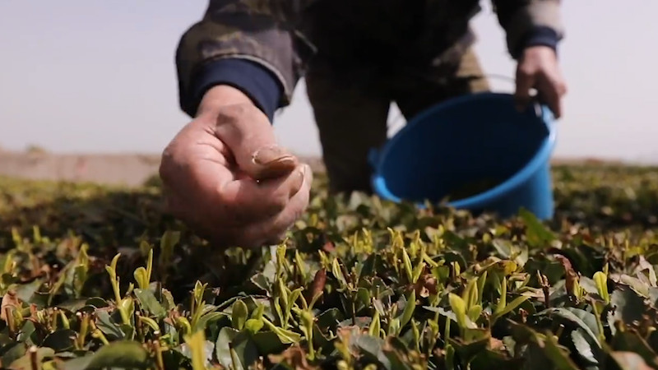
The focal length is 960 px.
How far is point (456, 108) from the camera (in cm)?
155.4
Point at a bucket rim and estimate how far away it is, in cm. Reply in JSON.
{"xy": [495, 190], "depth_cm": 129.2}
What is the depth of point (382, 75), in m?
1.692
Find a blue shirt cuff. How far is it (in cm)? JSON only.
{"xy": [237, 80], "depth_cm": 103.2}
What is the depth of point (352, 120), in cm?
175.7
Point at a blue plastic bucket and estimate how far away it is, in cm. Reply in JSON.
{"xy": [471, 156], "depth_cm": 160.8}
